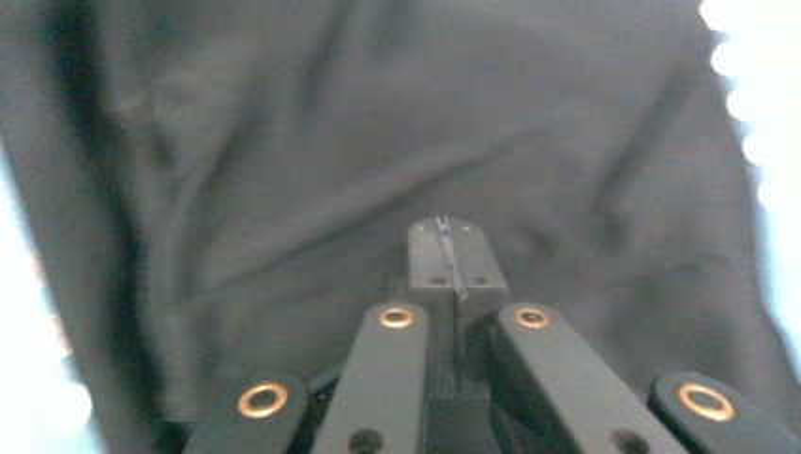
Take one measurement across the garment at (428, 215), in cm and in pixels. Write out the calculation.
Actual size ≈ 21.9 cm
Edge pixels: (32, 228), (750, 205)
Size in the image = √((750 - 32)² + (228 - 205)²) = 718 px
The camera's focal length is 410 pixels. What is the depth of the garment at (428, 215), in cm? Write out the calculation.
Depth = focal length · actual size / size in the image = 410 · 21.9 / 718 = 12.5 cm
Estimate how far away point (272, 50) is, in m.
0.130
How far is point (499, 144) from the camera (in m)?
0.133
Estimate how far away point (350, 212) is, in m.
0.124
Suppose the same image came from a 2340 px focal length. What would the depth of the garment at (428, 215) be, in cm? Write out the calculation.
Depth = focal length · actual size / size in the image = 2340 · 21.9 / 718 = 71.4 cm
